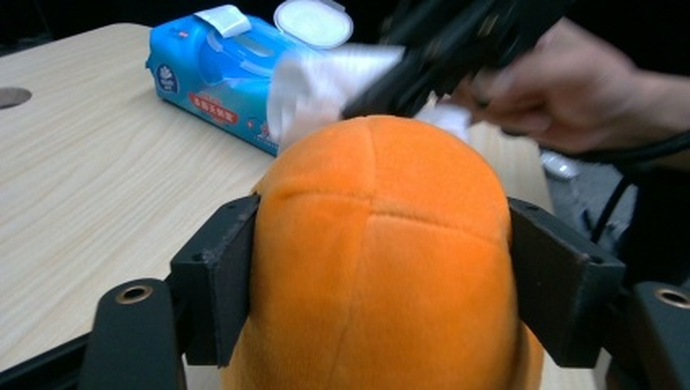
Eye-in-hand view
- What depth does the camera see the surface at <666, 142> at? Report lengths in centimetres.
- Approx. 21.9 cm.
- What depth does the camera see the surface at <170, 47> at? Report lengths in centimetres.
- Approx. 31.8 cm.
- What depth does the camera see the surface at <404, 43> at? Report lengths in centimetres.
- Approx. 16.9 cm.
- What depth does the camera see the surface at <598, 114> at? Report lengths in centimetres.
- Approx. 19.4 cm.
